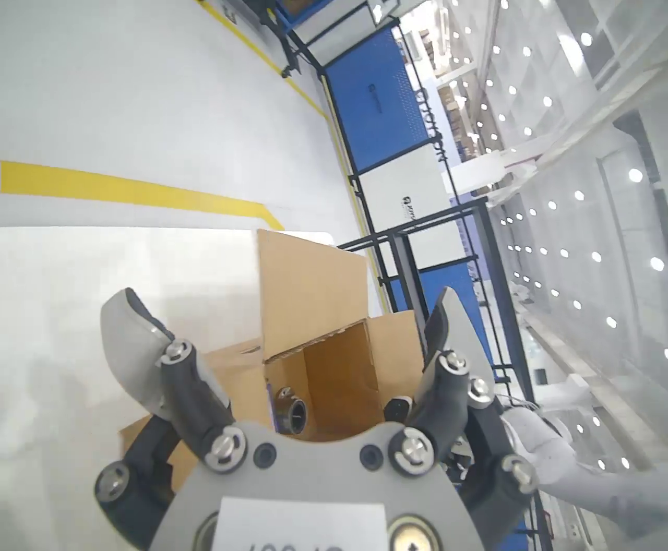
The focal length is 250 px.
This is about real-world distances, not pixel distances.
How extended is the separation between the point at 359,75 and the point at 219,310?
12.433ft

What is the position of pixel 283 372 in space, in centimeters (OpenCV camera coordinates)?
(-6.7, 17.5, 47.1)

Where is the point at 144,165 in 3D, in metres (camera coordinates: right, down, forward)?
(-0.712, -0.466, 0.981)

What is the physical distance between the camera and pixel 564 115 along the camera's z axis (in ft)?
10.371

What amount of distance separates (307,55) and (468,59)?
2948 mm

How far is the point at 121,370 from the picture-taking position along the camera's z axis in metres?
0.081

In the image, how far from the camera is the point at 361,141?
3107 millimetres

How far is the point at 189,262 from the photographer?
14.28 inches

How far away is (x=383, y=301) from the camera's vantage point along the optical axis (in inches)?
124.08

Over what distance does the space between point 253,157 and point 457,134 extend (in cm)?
453.9

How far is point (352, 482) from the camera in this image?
54 mm

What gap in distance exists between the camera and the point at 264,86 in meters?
1.968

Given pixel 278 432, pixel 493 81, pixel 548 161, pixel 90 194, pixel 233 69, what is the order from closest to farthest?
pixel 278 432, pixel 90 194, pixel 233 69, pixel 548 161, pixel 493 81

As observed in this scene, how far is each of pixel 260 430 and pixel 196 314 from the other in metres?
0.332

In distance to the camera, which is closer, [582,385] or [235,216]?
[235,216]

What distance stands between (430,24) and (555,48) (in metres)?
1.665

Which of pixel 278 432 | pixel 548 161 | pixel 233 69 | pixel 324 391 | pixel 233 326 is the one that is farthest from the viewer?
pixel 548 161

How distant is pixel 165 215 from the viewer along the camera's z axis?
1006mm

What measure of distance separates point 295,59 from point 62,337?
10.012 ft

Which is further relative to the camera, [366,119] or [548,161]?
[548,161]

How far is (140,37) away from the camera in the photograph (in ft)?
3.543

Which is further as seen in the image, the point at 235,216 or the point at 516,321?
the point at 235,216

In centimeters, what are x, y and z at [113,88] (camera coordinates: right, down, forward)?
(-83.8, -77.7, 93.4)
